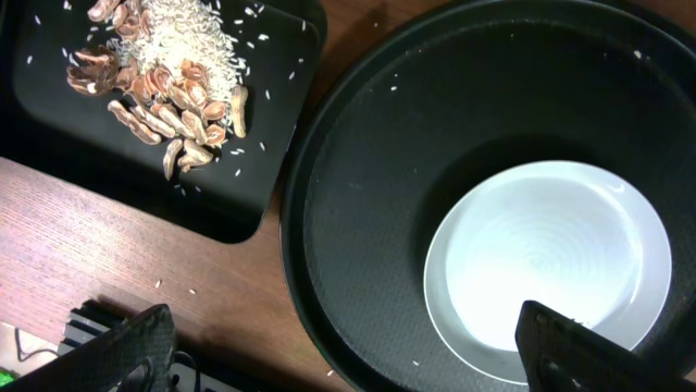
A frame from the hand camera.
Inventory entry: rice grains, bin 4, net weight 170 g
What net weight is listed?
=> 170 g
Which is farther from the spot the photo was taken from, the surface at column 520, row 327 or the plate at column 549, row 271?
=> The plate at column 549, row 271
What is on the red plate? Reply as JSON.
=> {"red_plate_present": false, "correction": "The plate is white, and it looks empty."}
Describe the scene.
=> Two black trays, one with rounded corners and one round, sit on a brown wooden surface. The first holds a pile of white rice-like grains and tan shell-like pieces, while the round one holds a white plate. Dark gripper fingers show at the bottom edge, near a black object with a cable.
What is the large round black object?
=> It is a round black tray.
